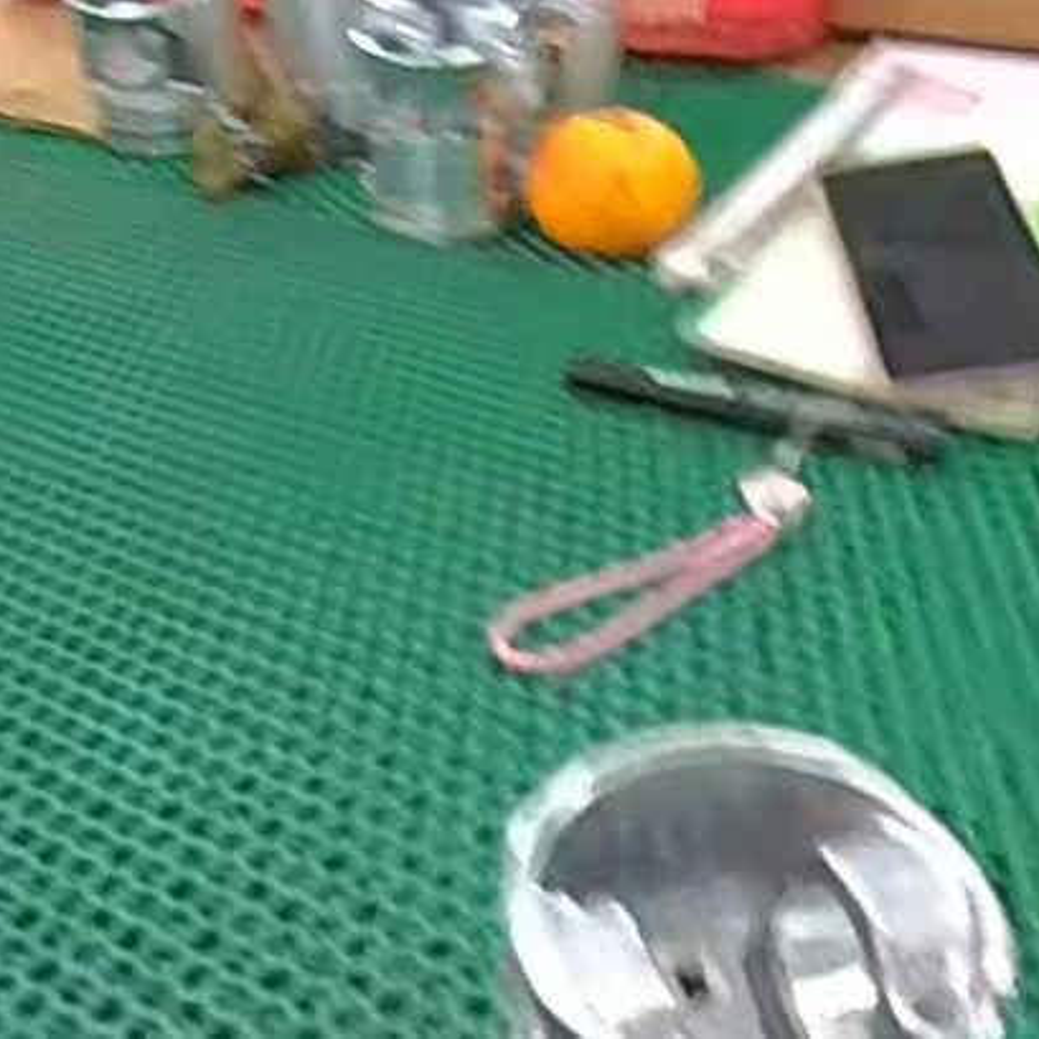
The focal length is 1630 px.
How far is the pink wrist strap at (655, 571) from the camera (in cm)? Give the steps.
Edge pixels: (496, 663), (810, 494)
Real span ~ 11.8 cm
Span in the image = sqrt((810 - 496)**2 + (663 - 494)**2) = 357 px
Distance = focal length * real span / span in the image = 1630 * 11.8 / 357 = 53.9 cm
